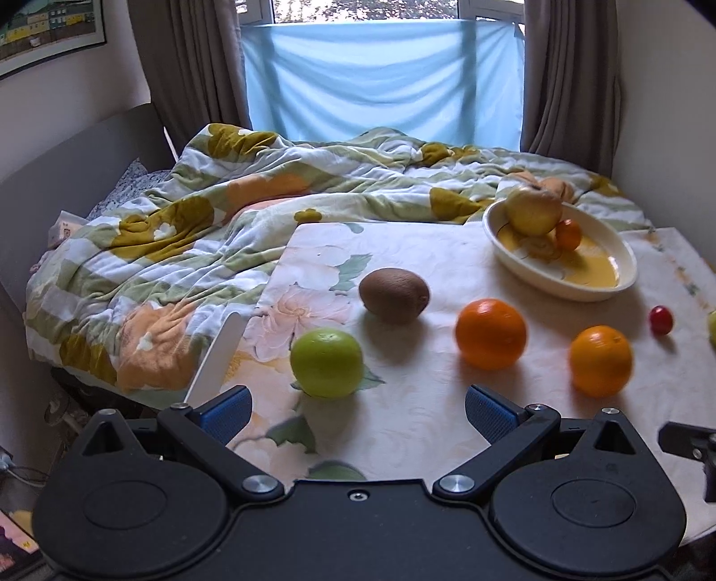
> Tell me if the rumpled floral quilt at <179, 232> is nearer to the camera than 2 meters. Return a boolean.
True
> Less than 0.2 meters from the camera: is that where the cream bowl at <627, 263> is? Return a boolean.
False
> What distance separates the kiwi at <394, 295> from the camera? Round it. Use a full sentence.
In camera coordinates, the kiwi at <394, 295> has a depth of 0.27 meters.
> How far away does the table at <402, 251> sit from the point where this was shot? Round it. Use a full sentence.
The table at <402, 251> has a depth from the camera of 0.37 meters.
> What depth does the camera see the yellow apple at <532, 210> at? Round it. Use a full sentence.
Measured from the camera, the yellow apple at <532, 210> is 0.33 meters away.
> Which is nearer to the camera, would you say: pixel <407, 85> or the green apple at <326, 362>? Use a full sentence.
Between pixel <407, 85> and the green apple at <326, 362>, the one that comes first in depth is the green apple at <326, 362>.
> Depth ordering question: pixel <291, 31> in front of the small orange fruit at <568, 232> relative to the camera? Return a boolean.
False
